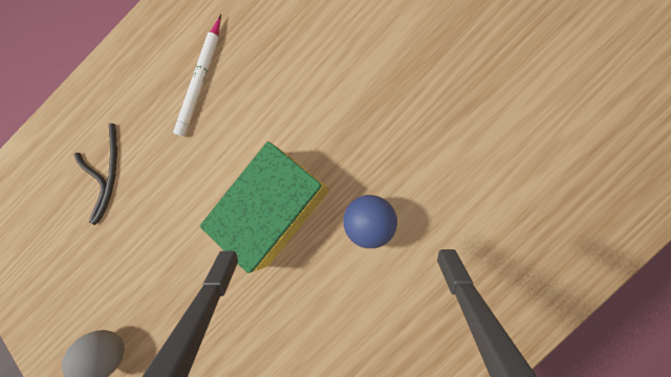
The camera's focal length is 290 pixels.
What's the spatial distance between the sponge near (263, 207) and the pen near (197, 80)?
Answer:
15.7 cm
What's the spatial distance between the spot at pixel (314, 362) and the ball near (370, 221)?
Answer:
13.7 cm
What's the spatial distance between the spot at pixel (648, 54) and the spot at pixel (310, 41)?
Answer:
28.1 cm
